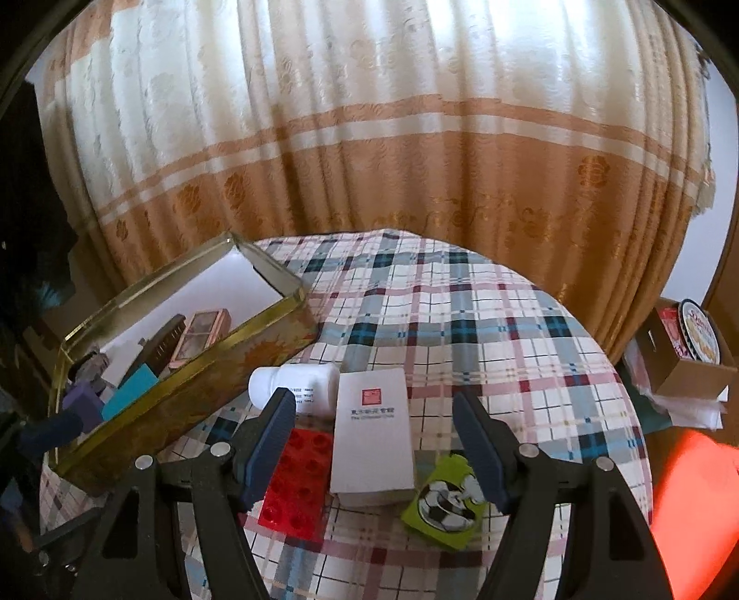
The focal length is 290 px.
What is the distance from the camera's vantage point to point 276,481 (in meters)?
0.127

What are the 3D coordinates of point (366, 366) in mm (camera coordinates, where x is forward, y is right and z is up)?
(206, -5, -36)

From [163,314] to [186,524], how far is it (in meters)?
0.243

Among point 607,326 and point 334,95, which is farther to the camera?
point 607,326

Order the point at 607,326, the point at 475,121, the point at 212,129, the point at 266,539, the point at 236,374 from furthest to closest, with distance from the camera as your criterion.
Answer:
the point at 607,326, the point at 212,129, the point at 475,121, the point at 236,374, the point at 266,539

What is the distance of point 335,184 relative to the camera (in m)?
0.491

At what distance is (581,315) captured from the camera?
1.894 feet

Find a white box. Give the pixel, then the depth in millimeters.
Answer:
[373,437], 136 millimeters

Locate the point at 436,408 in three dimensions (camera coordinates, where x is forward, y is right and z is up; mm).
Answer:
(171, 40, -58)

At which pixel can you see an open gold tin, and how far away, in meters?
(194,383), 0.162 meters

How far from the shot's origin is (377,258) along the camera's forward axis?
31.0cm

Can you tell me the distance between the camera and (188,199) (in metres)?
0.575

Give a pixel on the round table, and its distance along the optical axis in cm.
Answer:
(485,323), 21.6 cm

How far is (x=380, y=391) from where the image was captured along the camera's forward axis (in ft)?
0.520

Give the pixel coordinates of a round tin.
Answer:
(687, 346)

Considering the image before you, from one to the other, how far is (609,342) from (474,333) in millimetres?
641

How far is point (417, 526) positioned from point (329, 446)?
65mm

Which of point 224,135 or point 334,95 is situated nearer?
point 334,95

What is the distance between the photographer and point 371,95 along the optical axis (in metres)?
0.367

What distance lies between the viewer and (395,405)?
5.91 inches

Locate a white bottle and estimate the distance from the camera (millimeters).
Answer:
(296, 383), 159 millimeters

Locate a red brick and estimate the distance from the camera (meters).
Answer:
[300, 480], 0.127 meters

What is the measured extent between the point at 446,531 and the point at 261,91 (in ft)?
2.086
